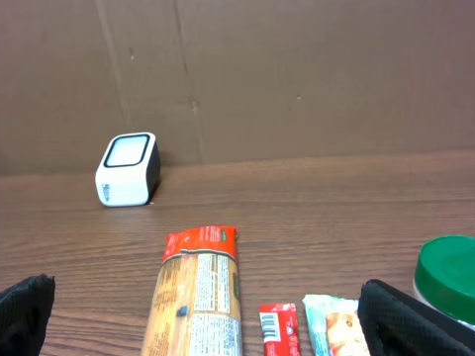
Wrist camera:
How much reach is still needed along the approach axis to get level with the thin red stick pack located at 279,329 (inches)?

4.9

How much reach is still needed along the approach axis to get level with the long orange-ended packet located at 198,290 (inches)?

6.1

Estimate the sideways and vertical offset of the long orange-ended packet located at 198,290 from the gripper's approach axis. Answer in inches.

left: 0.3, down: 5.9

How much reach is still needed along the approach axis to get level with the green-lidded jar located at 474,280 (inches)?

3.5

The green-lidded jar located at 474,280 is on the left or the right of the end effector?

right

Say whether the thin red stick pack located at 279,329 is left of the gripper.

No

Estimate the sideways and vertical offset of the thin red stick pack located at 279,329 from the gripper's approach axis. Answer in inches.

right: 2.4, down: 6.4

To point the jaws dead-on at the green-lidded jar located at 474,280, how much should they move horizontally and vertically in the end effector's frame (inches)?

right: 6.8, down: 3.0

